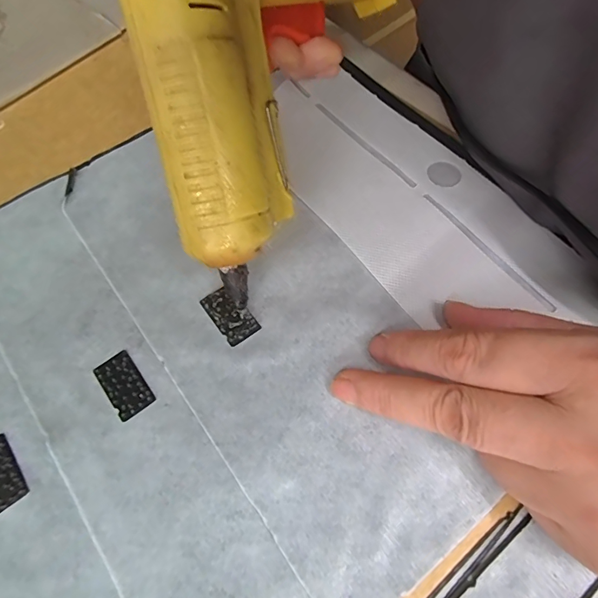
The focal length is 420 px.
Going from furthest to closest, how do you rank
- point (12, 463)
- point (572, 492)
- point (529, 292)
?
point (529, 292)
point (12, 463)
point (572, 492)

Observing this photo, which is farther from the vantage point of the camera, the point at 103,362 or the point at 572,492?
the point at 103,362

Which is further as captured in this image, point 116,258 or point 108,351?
point 116,258

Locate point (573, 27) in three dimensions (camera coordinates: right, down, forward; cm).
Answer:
(10.8, -10.7, 16.7)

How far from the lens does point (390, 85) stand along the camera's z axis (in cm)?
27.9

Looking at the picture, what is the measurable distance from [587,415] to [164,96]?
0.169 m

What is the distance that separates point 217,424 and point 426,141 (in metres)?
0.190

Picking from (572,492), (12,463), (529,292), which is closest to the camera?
(572,492)

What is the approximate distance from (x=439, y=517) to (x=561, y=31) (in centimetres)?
19.7

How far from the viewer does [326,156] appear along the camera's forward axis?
0.235 meters

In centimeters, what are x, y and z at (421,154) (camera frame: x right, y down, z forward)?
(6.9, -8.1, 23.6)

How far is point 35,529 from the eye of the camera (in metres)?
0.161

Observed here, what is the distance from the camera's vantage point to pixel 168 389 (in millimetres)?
183

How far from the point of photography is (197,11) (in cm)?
14.2

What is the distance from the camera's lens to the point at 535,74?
7.12 inches

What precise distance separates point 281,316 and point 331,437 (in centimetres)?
5.8

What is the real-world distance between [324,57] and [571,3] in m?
0.102

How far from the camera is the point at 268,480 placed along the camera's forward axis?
0.165 m

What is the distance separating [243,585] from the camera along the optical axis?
0.150 metres

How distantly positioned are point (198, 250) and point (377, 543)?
0.130 meters

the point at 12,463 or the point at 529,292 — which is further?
the point at 529,292

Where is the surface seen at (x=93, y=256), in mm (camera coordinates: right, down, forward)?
(-103, -21, 211)

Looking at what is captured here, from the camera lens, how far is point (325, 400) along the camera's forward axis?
0.179 m
